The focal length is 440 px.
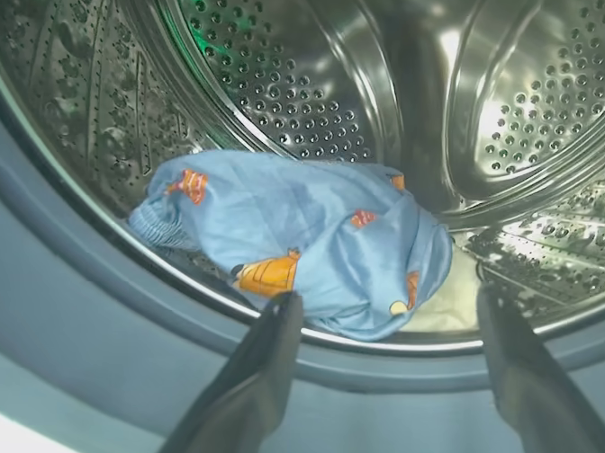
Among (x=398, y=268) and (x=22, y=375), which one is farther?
(x=398, y=268)

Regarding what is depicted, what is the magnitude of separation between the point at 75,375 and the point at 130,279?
0.044m

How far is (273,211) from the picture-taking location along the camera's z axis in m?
0.204

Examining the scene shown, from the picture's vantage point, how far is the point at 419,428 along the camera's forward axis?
0.571ft

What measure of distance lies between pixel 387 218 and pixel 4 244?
0.150m

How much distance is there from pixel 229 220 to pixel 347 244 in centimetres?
5.3

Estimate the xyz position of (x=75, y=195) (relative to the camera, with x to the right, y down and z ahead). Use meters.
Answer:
(-0.086, -0.012, 0.192)

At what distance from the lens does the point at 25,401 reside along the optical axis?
0.147 m

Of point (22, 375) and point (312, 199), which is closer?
point (22, 375)

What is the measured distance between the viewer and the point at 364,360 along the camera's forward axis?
0.660 feet

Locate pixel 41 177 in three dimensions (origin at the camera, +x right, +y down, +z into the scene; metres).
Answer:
(-0.094, -0.018, 0.185)

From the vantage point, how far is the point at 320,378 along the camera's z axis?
19.5 centimetres

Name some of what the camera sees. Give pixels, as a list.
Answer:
- drum (573, 86)

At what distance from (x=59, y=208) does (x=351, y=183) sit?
120mm

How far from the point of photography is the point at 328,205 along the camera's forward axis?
212 mm

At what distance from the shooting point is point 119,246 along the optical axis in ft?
0.645

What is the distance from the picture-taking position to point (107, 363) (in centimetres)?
17.0
